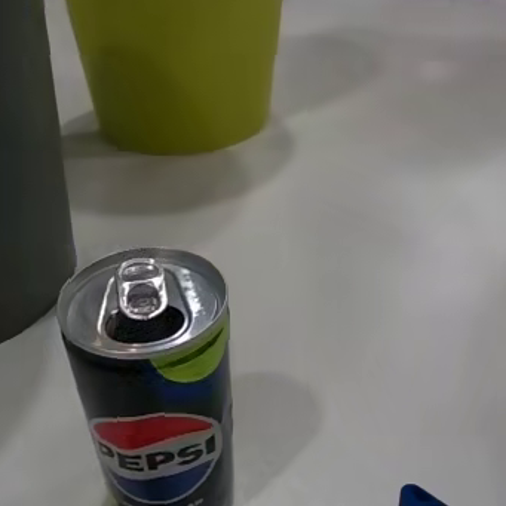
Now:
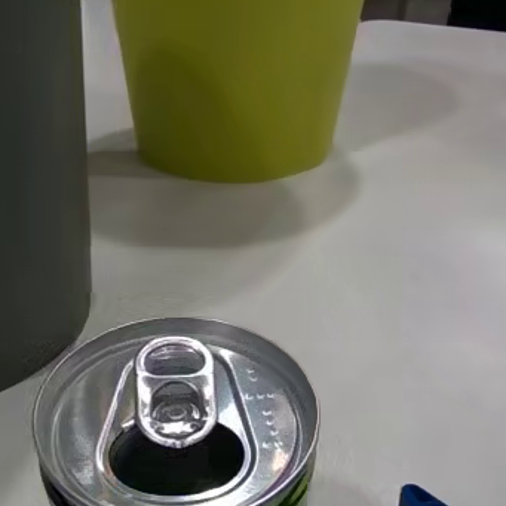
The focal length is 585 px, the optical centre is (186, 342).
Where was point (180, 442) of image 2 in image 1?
[146, 317]
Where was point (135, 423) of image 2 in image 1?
[119, 310]
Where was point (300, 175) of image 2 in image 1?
[243, 144]
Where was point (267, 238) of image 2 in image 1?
[217, 199]
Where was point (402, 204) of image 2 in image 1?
[330, 161]
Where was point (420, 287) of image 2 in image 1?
[342, 228]
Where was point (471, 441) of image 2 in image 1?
[375, 339]
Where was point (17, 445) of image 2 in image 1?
[30, 375]
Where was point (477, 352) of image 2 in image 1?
[384, 274]
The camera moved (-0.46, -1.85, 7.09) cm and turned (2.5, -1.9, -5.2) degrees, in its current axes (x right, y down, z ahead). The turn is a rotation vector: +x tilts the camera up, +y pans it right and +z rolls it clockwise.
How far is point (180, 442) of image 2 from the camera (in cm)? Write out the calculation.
Same point in image 1: (146, 317)
Lens distortion: small
Without the rotation = (146, 317) rotated by (-2.5, 1.9, 5.2) degrees = (167, 340)
Parallax in y = 340 - 442 = -102 px
Pixels from centre = 340 - 342 = -2 px
Depth = (focal length * move down - pixels from centre * move ahead) / parallax = (585 * (-1.85) - (-2) * 7.09) / (-102) = (-1082.25 - (-14.18)) / (-102) = -1068.07 / (-102) = 10.5 cm
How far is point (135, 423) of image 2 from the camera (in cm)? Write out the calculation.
Same point in image 1: (119, 310)
Lens distortion: small
Without the rotation = (119, 310) rotated by (-2.5, 1.9, 5.2) degrees = (141, 331)
Parallax in y = 331 - 423 = -92 px
Pixels from centre = 331 - 342 = -11 px
Depth = (focal length * move down - pixels from centre * move ahead) / parallax = (585 * (-1.85) - (-11) * 7.09) / (-92) = (-1082.25 - (-77.99)) / (-92) = -1004.26 / (-92) = 10.9 cm
